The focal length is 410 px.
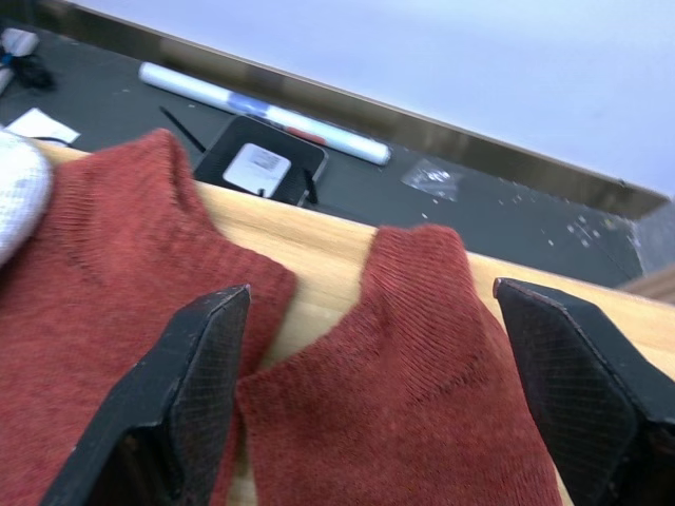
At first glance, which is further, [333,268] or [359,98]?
[359,98]

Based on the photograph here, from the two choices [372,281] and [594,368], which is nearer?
[594,368]

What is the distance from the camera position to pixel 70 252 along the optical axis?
122 mm

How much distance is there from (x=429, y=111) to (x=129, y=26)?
0.679 metres

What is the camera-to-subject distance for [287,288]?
0.420 feet

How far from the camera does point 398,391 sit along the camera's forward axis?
11.4 centimetres

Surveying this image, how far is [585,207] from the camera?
3.012ft

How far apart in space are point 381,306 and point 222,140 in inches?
32.63

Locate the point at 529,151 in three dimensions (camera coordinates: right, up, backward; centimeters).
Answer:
(40.8, 20.6, -86.9)

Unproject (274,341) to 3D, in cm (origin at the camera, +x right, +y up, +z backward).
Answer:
(-1.9, -2.8, -12.3)

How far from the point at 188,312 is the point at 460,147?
2.955ft

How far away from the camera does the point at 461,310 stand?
11.8 centimetres

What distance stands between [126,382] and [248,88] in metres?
0.955

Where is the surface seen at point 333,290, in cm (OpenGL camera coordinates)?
(-0.1, -1.4, -13.4)

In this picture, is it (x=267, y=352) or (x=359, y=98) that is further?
(x=359, y=98)

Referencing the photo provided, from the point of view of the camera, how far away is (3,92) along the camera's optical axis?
0.879m

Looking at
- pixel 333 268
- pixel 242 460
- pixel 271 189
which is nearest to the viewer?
pixel 242 460

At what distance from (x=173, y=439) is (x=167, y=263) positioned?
7.0 centimetres

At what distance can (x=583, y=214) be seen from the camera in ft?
2.995

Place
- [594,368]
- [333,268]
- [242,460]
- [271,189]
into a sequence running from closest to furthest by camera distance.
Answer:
[594,368] → [242,460] → [333,268] → [271,189]

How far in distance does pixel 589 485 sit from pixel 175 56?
1044mm

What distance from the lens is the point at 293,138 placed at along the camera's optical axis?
0.889 meters

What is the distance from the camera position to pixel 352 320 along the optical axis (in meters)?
0.121
